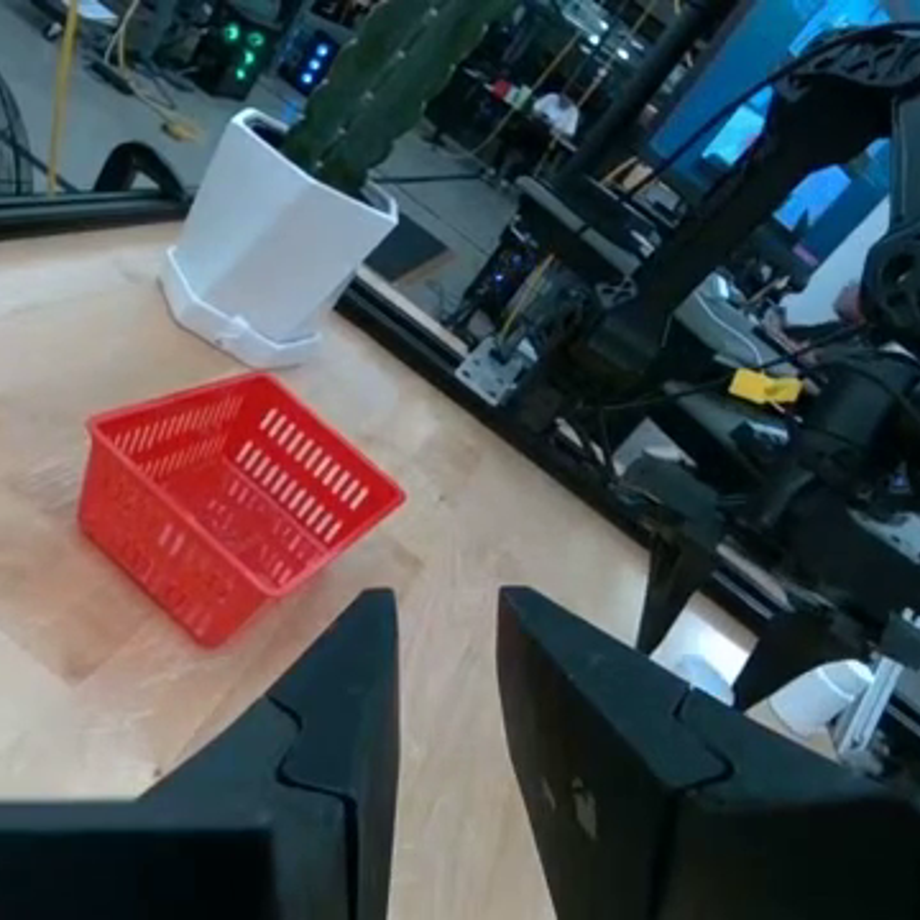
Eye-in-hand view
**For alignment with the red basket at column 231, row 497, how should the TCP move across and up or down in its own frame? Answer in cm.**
It's 8.7 cm left and 12.0 cm down.

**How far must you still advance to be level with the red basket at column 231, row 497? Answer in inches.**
About 13.3 in, forward only.

